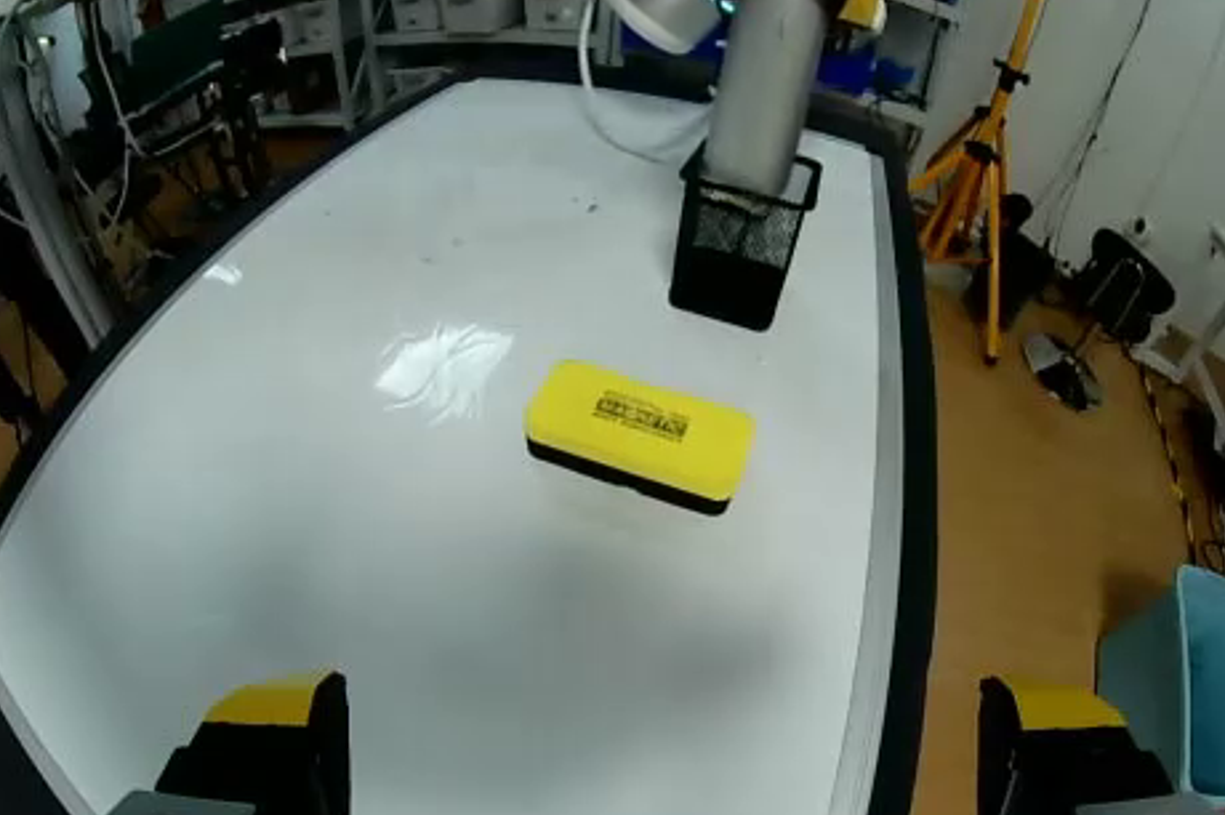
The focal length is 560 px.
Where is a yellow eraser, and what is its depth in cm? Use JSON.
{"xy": [669, 443], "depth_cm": 27.1}
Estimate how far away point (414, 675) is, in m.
0.211
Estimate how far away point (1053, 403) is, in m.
1.550
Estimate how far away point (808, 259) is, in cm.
42.6
